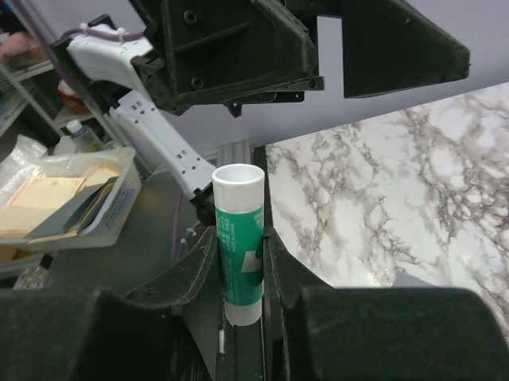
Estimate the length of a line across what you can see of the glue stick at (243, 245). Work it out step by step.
Actual size: about 1.7 cm
Edges: (219, 245), (261, 245)
Apparent size = 261 - 219 = 42 px
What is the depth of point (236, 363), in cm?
47.2
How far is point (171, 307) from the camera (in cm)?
6.2
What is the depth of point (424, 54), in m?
0.15
